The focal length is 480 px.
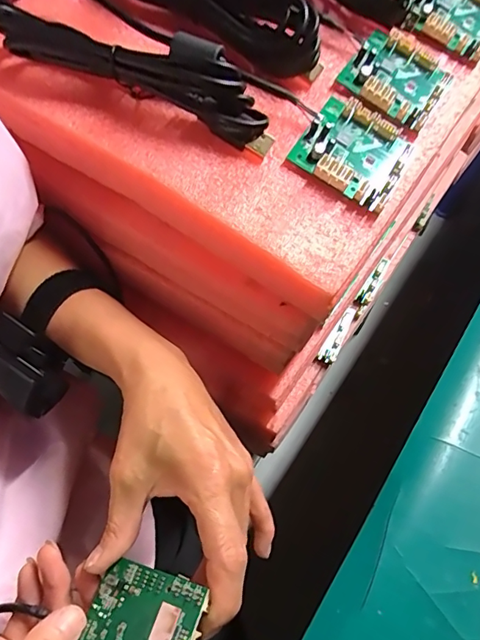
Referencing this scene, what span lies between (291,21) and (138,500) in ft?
0.928

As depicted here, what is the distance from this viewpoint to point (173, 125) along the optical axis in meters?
0.283

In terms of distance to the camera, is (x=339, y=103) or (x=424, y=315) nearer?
(x=339, y=103)

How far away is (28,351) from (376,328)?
109.4 cm

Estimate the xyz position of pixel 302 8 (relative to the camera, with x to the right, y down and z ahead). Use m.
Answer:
(0.034, -0.168, 0.300)

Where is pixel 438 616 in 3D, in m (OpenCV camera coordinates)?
(0.076, 0.113, 0.168)

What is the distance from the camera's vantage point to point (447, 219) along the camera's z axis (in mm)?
1359

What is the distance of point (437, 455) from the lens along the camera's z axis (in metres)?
0.205

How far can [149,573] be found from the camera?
0.653ft

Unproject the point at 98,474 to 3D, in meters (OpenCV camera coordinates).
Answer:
(-0.110, 0.121, 0.351)

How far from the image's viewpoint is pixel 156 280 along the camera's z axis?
0.324m

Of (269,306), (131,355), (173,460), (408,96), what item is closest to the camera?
(173,460)

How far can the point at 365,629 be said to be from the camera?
0.543 ft

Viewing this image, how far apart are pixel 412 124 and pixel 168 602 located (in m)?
0.295

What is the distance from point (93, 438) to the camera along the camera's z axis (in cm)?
38.7

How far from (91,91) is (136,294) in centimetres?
12.1

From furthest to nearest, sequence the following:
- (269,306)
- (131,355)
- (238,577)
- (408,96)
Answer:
(408,96) → (269,306) → (131,355) → (238,577)

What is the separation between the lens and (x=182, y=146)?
274 millimetres

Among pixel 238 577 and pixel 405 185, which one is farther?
pixel 405 185

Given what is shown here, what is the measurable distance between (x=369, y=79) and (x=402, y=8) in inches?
2.84

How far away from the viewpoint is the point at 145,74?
27.0 cm

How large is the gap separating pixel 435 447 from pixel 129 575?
15.1 centimetres

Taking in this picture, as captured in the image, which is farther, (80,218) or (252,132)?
(80,218)
